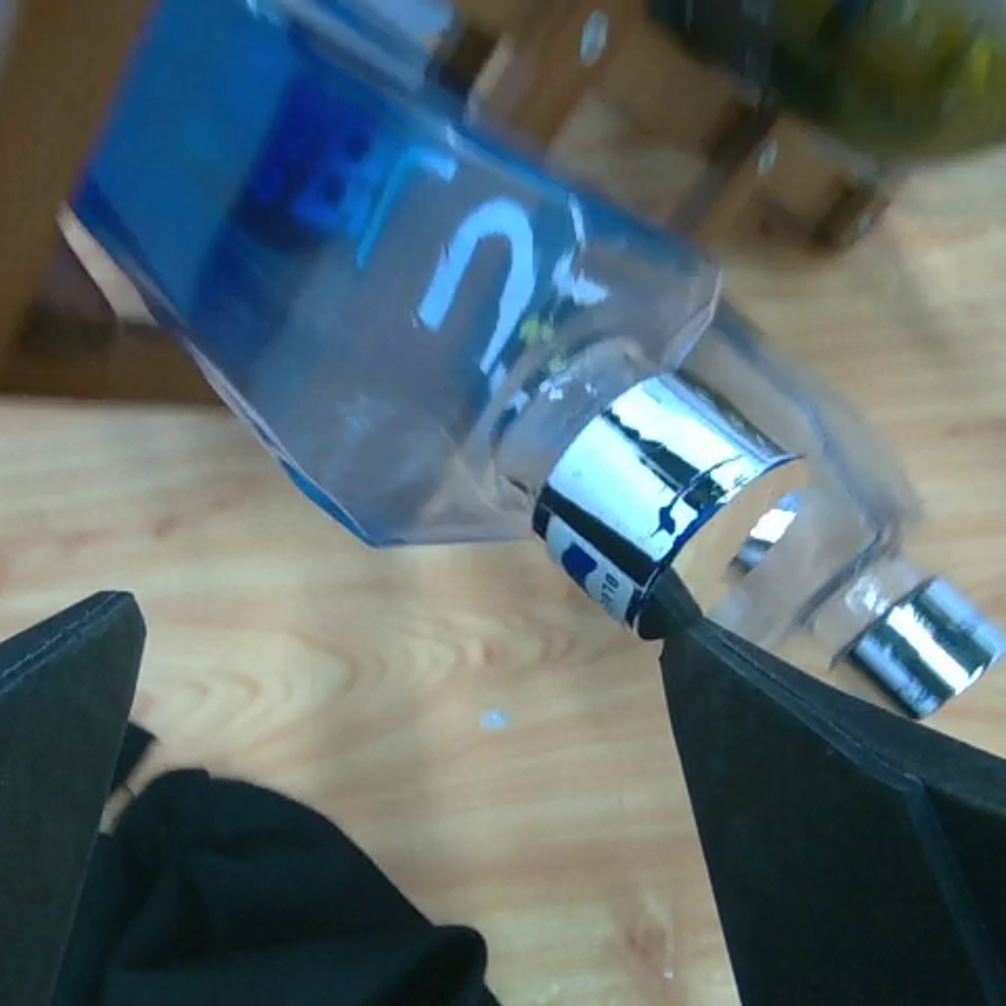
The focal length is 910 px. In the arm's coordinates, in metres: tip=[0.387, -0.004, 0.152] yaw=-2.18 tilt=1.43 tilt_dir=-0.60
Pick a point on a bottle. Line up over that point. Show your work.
Bottle: at (470, 344)
Spot straight below the gripper: (454, 823)
Error right in the image ≈ 0.014 m
Error up in the image ≈ 0.034 m
Image right, in the arm's axes = (cos(yaw), sin(yaw)) = (cos(-2.18), sin(-2.18)) = (-0.572, -0.820)
Image up, in the arm's axes = (-sin(yaw), cos(yaw)) = (0.820, -0.572)
Move = error right * image right + error up * image up = 0.014 * (-0.572, -0.820) + 0.034 * (0.820, -0.572) = (0.020, -0.031) m
New position = tip + move = (0.387, -0.004) + (0.020, -0.031) = (0.407, -0.035) m
Distance to move = sqrt(0.020^2 + (-0.031)^2) = 0.037 m
Lined up before moving (within 0.02 m)? 0.037 >= 0.02, so no
